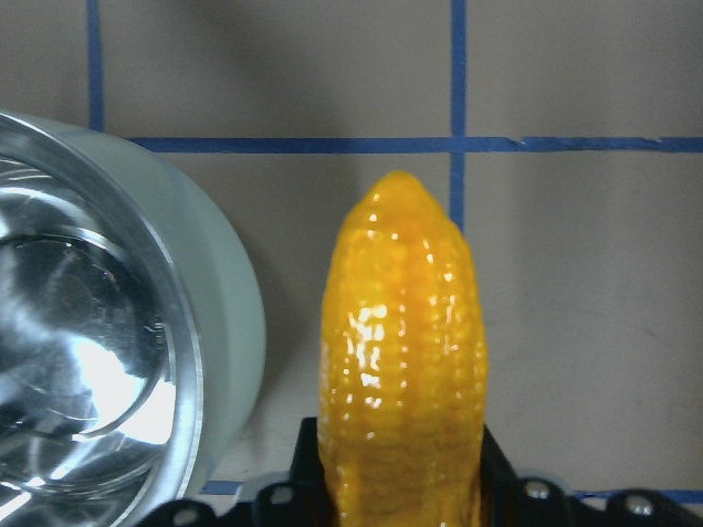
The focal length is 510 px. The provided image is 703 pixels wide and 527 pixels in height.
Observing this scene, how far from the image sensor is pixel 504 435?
0.35 metres

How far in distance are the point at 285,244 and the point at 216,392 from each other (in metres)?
0.14

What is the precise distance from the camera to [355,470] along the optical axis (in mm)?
124

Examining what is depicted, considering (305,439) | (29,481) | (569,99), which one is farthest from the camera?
(569,99)

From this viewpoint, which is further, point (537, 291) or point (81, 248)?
point (537, 291)

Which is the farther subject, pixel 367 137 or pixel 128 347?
pixel 367 137

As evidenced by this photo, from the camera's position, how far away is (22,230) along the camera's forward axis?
0.29 metres

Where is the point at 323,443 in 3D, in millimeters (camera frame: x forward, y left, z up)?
(131, 7, -46)

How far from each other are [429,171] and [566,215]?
0.312ft

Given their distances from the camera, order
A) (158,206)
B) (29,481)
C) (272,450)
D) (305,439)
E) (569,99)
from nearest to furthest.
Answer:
(305,439) → (158,206) → (29,481) → (569,99) → (272,450)

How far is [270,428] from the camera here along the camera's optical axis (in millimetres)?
357

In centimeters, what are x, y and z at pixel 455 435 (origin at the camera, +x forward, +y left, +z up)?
(12.6, -2.6, -4.3)

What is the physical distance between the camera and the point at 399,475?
0.404 ft

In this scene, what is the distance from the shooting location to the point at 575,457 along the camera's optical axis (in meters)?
0.35

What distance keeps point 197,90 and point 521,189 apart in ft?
0.74

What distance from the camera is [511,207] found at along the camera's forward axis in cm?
33.7

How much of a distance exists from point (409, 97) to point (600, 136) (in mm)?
127

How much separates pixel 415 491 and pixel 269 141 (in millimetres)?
266

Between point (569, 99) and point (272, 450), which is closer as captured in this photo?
point (569, 99)

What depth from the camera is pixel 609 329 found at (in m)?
0.34

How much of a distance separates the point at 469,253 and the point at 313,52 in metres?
0.24

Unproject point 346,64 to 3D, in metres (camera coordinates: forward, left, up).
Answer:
(0.335, 0.003, 0.131)

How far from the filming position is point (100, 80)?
0.34 m
